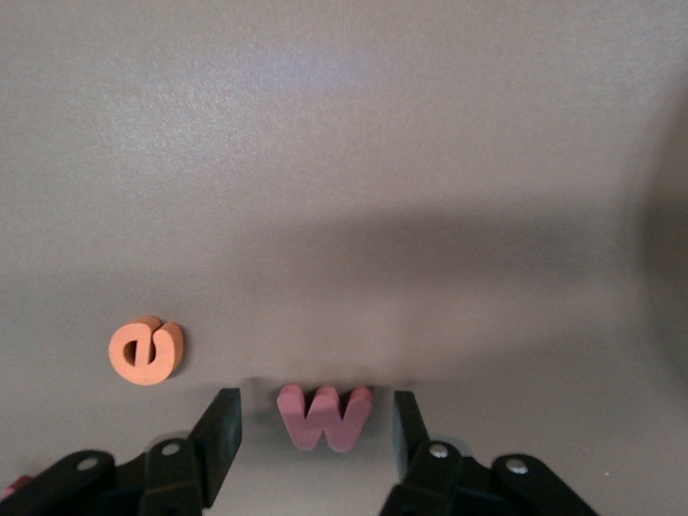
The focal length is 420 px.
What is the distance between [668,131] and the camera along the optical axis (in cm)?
14.2

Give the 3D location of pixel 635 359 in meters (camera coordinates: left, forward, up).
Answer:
(-0.110, 0.157, -0.038)

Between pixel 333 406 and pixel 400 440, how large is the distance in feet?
0.111

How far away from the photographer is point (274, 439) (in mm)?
170

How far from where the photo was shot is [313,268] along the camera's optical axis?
15.6 centimetres

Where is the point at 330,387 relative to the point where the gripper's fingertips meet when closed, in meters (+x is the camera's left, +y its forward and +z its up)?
(-0.004, 0.000, 0.009)

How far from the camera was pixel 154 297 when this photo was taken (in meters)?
0.161

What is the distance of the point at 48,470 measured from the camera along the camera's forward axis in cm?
10.4

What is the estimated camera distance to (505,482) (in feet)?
0.327

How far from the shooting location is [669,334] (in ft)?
0.508

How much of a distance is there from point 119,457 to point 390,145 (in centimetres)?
16.9

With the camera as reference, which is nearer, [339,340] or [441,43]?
[441,43]

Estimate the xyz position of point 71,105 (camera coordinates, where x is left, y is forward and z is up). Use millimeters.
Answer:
(100, 149, 56)

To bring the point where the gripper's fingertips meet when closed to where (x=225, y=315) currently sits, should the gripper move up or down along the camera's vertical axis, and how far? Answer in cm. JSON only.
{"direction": "up", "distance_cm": 3.8}

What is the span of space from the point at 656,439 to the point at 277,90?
0.197 metres

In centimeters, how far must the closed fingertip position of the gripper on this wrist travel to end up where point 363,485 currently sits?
4.0

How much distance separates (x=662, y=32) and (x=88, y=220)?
0.212m

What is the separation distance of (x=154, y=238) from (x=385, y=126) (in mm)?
95

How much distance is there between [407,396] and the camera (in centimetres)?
14.7

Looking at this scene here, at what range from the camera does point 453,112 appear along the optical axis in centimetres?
14.4

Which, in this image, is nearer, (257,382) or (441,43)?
(441,43)

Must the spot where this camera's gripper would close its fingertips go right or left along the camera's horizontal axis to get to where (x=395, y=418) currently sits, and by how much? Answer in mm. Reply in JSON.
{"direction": "right", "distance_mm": 28}

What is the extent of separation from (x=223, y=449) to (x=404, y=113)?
12.9cm

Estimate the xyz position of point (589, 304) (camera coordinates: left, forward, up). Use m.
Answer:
(-0.091, 0.154, -0.017)
